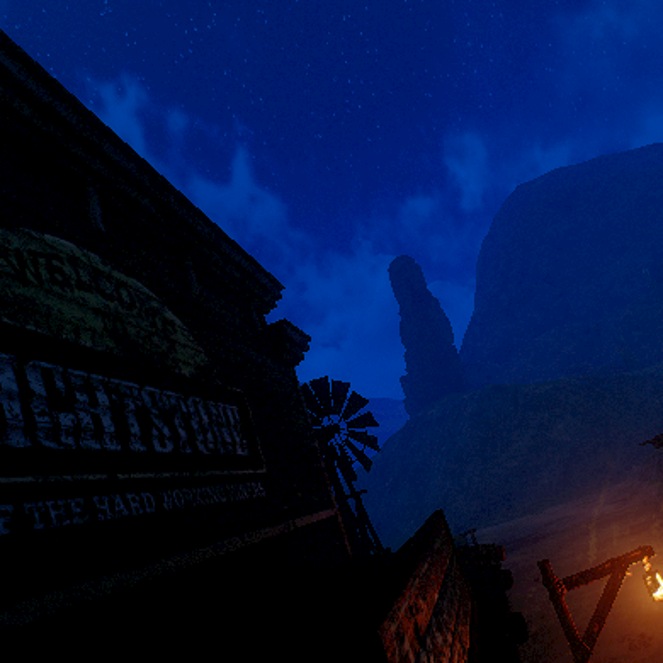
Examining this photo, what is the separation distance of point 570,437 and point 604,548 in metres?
27.5

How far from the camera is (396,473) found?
70525 millimetres

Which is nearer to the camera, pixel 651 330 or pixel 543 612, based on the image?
pixel 543 612

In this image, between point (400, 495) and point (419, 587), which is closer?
point (419, 587)

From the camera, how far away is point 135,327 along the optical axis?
17.3ft

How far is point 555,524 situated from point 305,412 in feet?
93.6

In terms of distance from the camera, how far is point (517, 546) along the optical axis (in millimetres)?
29186

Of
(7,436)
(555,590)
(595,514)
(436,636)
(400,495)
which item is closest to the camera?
(436,636)

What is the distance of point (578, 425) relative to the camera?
47.1m

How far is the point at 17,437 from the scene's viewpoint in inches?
137

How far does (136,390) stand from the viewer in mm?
4875

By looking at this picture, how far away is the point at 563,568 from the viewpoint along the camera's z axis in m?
20.5

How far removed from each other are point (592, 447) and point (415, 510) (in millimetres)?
22936

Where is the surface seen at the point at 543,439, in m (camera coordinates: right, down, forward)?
(20.01, 10.17, 48.50)

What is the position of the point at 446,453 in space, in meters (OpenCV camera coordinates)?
(13.34, 13.90, 60.27)

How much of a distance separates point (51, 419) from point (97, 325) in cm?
109

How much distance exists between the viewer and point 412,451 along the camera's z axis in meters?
70.5

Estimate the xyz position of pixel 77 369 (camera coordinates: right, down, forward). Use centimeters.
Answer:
(-180, 29, 423)

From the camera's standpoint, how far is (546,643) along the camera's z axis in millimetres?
13639

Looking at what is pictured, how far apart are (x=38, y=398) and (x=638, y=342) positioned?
8456cm

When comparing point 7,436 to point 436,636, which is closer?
point 436,636

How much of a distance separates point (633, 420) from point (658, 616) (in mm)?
38273

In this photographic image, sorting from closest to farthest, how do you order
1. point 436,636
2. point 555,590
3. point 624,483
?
point 436,636
point 555,590
point 624,483
